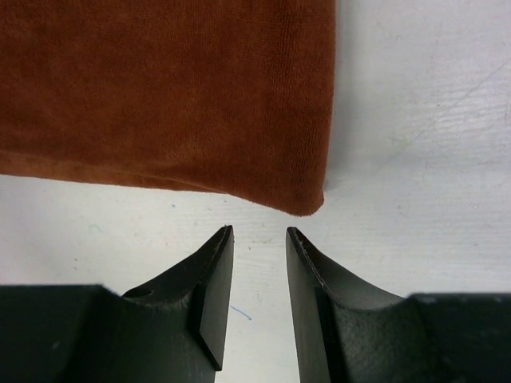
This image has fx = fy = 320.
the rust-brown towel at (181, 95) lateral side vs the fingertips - Left
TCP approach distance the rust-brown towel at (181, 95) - 74 millimeters
